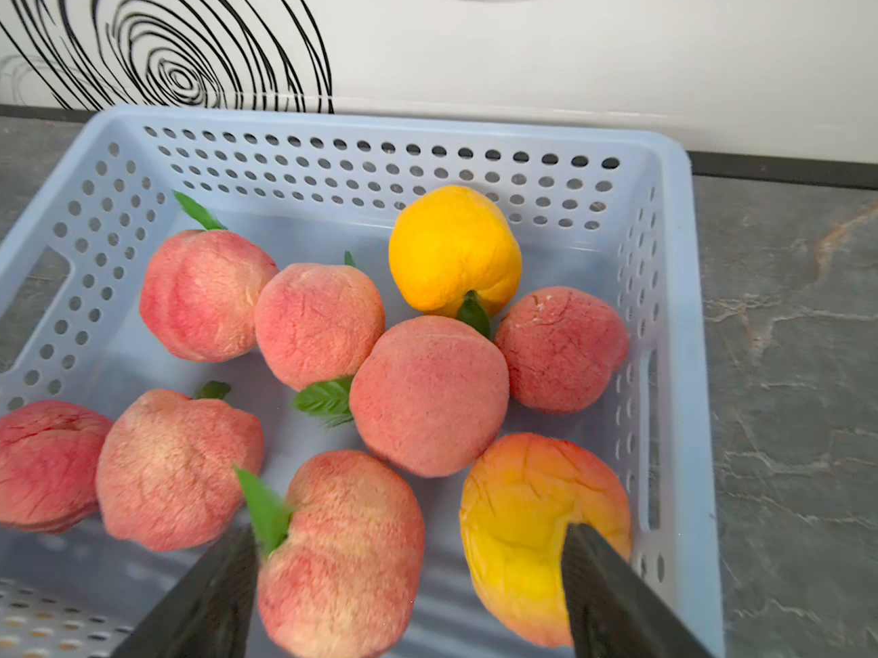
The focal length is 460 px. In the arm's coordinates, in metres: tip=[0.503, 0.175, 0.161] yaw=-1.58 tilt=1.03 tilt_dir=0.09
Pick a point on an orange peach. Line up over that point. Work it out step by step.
Orange peach: pixel (430, 386)
Going straight down, the gripper lands at: (461, 571)
Gap right in the picture ~ -0.005 m
Gap up in the picture ~ 0.059 m
Picture right, in the arm's axes = (cos(yaw), sin(yaw)) = (cos(-1.58), sin(-1.58)) = (-0.009, -1.000)
Picture up, in the arm's axes = (-sin(yaw), cos(yaw)) = (1.000, -0.009)
Move = gap right * picture right + gap up * picture up = -0.005 * (-0.009, -1.000) + 0.059 * (1.000, -0.009) = (0.059, 0.004) m
New position = tip + move = (0.503, 0.175) + (0.059, 0.004) = (0.562, 0.179) m
Length of the move = sqrt(0.059**2 + 0.004**2) = 0.059 m
Lined up before moving (within 0.02 m)? 0.059 >= 0.02, so no
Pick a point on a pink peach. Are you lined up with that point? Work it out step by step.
Pink peach: pixel (177, 446)
Going straight down, the gripper lands at: (461, 571)
Gap right in the picture ~ -0.118 m
Gap up in the picture ~ 0.042 m
Picture right, in the arm's axes = (cos(yaw), sin(yaw)) = (cos(-1.58), sin(-1.58)) = (-0.009, -1.000)
Picture up, in the arm's axes = (-sin(yaw), cos(yaw)) = (1.000, -0.009)
Move = gap right * picture right + gap up * picture up = -0.118 * (-0.009, -1.000) + 0.042 * (1.000, -0.009) = (0.043, 0.118) m
New position = tip + move = (0.503, 0.175) + (0.043, 0.118) = (0.546, 0.293) m
Length of the move = sqrt(0.043**2 + 0.118**2) = 0.126 m
Lined up (within 0.02 m)? 0.126 >= 0.02, so no
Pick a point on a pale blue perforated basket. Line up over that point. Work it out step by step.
Pale blue perforated basket: pixel (5, 606)
Going straight down, the gripper lands at: (461, 571)
Gap right in the picture ~ -0.195 m
Gap up in the picture ~ -0.015 m
Picture right, in the arm's axes = (cos(yaw), sin(yaw)) = (cos(-1.58), sin(-1.58)) = (-0.009, -1.000)
Picture up, in the arm's axes = (-sin(yaw), cos(yaw)) = (1.000, -0.009)
Move = gap right * picture right + gap up * picture up = -0.195 * (-0.009, -1.000) + (-0.015) * (1.000, -0.009) = (-0.013, 0.195) m
New position = tip + move = (0.503, 0.175) + (-0.013, 0.195) = (0.490, 0.370) m
Length of the move = sqrt((-0.013)**2 + 0.195**2) = 0.195 m
Lined up before moving (within 0.02 m)? 0.195 >= 0.02, so no
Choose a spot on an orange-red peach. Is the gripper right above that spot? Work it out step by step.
Orange-red peach: pixel (208, 271)
Going straight down, the gripper lands at: (461, 571)
Gap right in the picture ~ -0.118 m
Gap up in the picture ~ 0.122 m
Picture right, in the arm's axes = (cos(yaw), sin(yaw)) = (cos(-1.58), sin(-1.58)) = (-0.009, -1.000)
Picture up, in the arm's axes = (-sin(yaw), cos(yaw)) = (1.000, -0.009)
Move = gap right * picture right + gap up * picture up = -0.118 * (-0.009, -1.000) + 0.122 * (1.000, -0.009) = (0.123, 0.117) m
New position = tip + move = (0.503, 0.175) + (0.123, 0.117) = (0.626, 0.292) m
Length of the move = sqrt(0.123**2 + 0.117**2) = 0.170 m
Lined up (within 0.02 m)? 0.170 >= 0.02, so no
